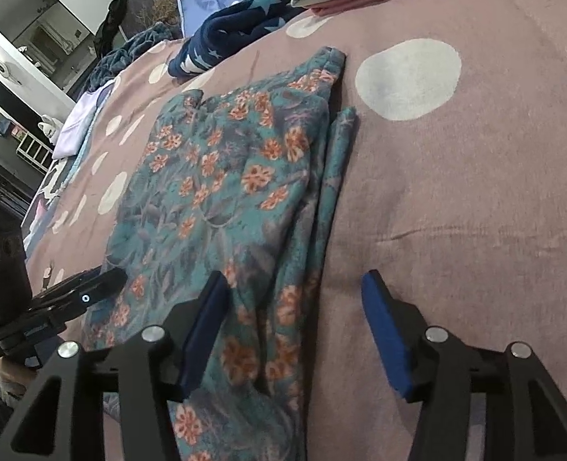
Seen from the camera, the spot at pixel (362, 235) lies at a depth of 12.1 centimetres.
distance from the spot at pixel (68, 24) to the spot at pixel (362, 235) is roughly 451.4 centimetres
The camera sees the spot at pixel (499, 258) at a depth of 8.7 centimetres.
The image puts the spot at pixel (68, 24) at a depth of 245.6 centimetres.
Measured from the camera, the spot at pixel (221, 84) is 30.8 centimetres away.
Of the two, the spot at pixel (423, 40) and the spot at pixel (422, 159), the one nearest the camera is the spot at pixel (422, 159).
The z-distance from the camera to the spot at pixel (110, 331) is 18.9 centimetres.
